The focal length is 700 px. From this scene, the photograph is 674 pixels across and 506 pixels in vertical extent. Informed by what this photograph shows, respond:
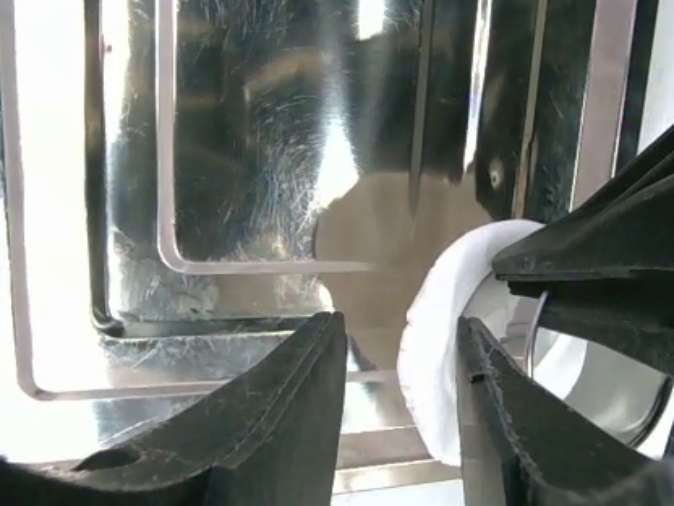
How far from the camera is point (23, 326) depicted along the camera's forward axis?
0.240 meters

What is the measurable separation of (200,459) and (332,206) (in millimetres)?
180

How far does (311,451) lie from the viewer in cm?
11.1

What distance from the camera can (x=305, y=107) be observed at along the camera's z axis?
0.241 metres

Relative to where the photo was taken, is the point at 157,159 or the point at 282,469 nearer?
the point at 282,469

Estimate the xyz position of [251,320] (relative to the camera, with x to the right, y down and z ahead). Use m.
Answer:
(-0.029, 0.024, 0.256)

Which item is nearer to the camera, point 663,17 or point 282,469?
point 282,469

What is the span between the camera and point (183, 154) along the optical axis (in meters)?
0.236

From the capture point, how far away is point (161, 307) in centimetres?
24.8

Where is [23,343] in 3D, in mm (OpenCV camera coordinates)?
(-101, 29, 241)

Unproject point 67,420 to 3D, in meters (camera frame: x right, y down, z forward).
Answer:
(-0.090, 0.057, 0.251)

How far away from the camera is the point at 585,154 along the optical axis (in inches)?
10.54

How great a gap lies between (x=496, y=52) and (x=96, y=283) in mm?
160

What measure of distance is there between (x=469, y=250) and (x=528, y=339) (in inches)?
1.22

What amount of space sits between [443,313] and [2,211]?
0.139 metres

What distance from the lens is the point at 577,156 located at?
26.7 cm

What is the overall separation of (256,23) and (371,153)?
0.058 metres

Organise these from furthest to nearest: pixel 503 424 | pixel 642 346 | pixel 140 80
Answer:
1. pixel 140 80
2. pixel 642 346
3. pixel 503 424

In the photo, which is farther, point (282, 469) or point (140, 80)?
point (140, 80)

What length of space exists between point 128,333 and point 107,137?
0.216 ft

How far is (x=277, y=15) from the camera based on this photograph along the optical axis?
0.759 ft

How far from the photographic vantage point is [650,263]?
13.6cm

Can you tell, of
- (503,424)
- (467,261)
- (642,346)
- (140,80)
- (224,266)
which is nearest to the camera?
(503,424)
